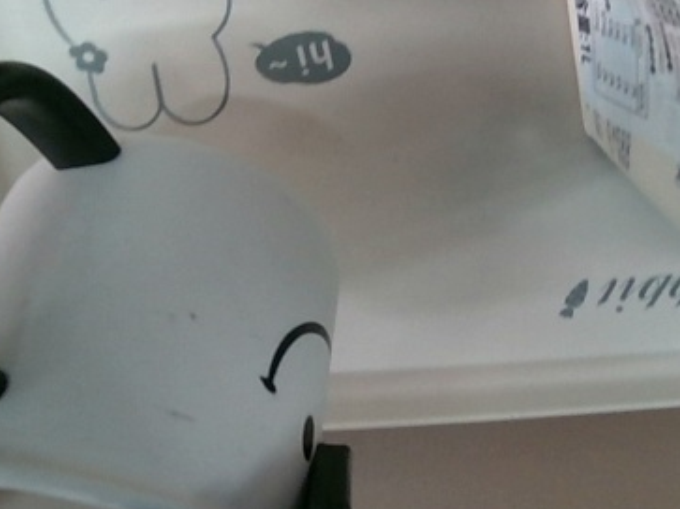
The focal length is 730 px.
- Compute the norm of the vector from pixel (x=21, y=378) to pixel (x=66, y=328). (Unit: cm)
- 1.1 centimetres.
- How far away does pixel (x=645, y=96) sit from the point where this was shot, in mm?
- 177 millimetres.
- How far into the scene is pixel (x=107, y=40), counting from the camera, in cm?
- 20.7 centimetres.
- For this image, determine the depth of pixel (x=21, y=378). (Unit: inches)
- 4.7 inches.
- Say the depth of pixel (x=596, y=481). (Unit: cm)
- 31.5 centimetres.
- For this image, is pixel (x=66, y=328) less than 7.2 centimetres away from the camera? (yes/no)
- No.
